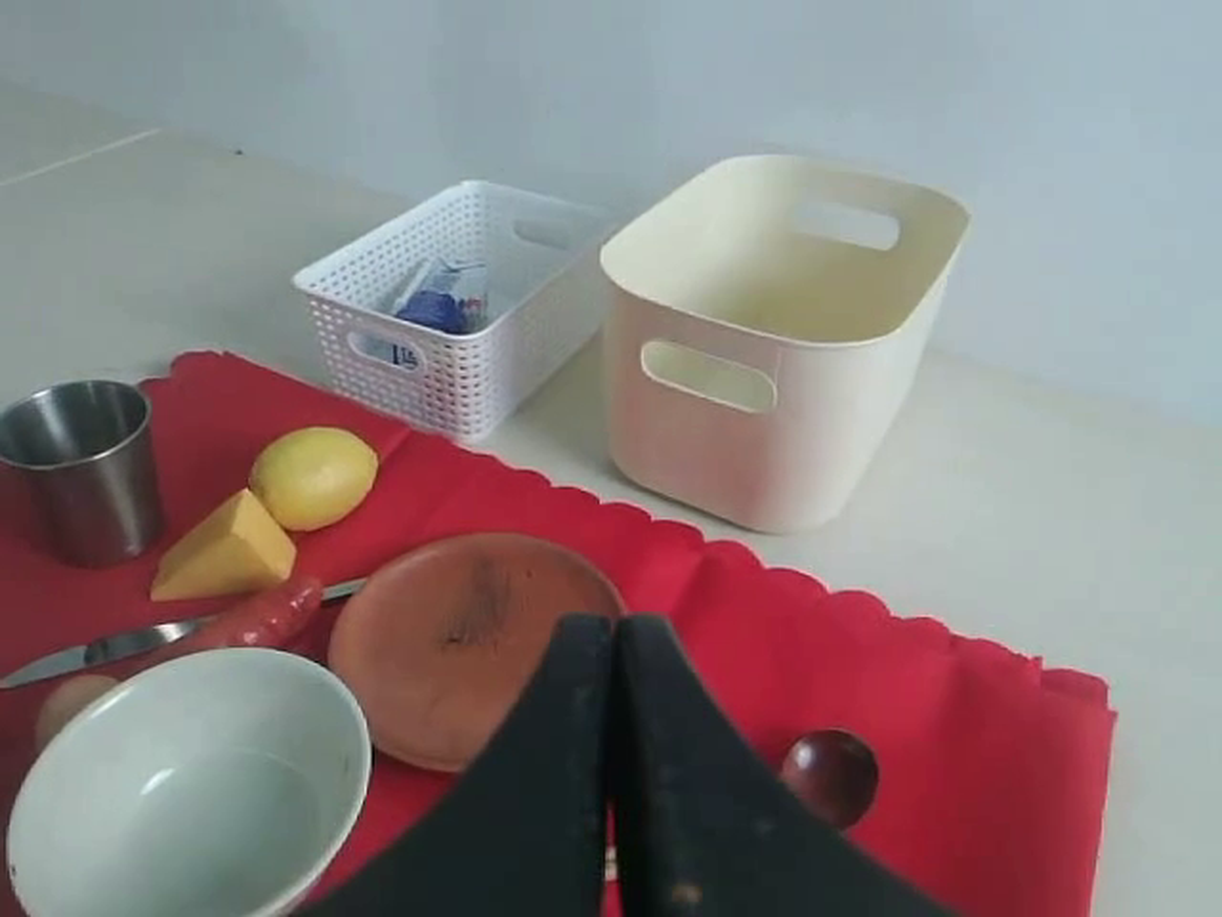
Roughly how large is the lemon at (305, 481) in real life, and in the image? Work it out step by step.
Actual size ≈ 6.5 cm
Edge pixels: (269, 512), (359, 437)
Size in pixels = √((359 - 269)² + (512 - 437)²) = 117 px
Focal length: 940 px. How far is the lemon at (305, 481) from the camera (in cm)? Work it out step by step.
Depth = focal length · actual size / size in pixels = 940 · 6.5 / 117 = 52.2 cm
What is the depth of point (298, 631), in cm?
48.0
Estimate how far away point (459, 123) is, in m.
0.861
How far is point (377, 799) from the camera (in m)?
0.412
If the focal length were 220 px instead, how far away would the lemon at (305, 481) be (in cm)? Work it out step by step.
Depth = focal length · actual size / size in pixels = 220 · 6.5 / 117 = 12.2 cm
